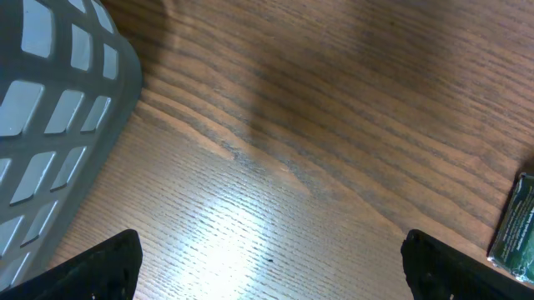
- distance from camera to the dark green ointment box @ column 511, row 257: 17.1 centimetres.
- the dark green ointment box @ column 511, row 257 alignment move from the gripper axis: 15.4 centimetres to the right; 6.4 centimetres down.
